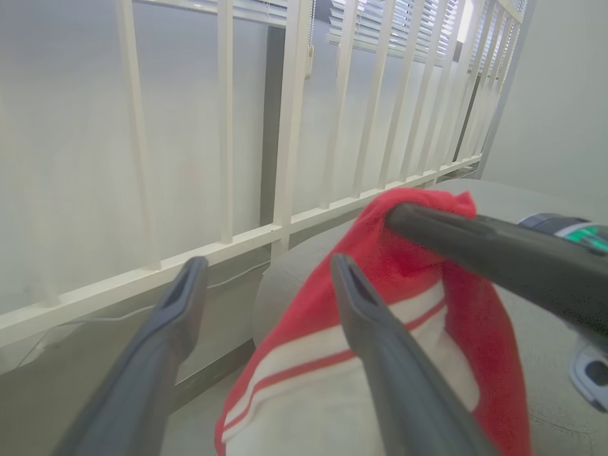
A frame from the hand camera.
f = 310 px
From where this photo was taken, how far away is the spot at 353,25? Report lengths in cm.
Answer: 86 cm
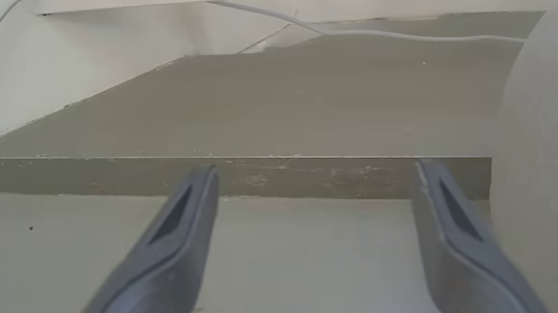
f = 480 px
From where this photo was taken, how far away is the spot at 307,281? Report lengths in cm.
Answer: 58 cm
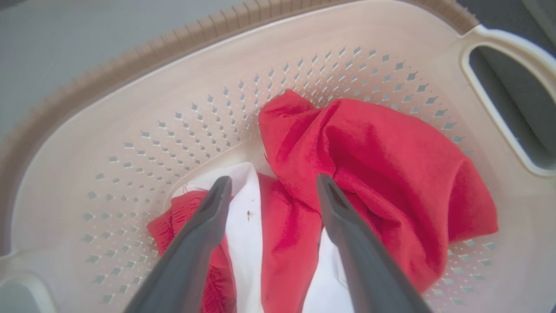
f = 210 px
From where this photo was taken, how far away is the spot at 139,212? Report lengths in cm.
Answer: 21 cm
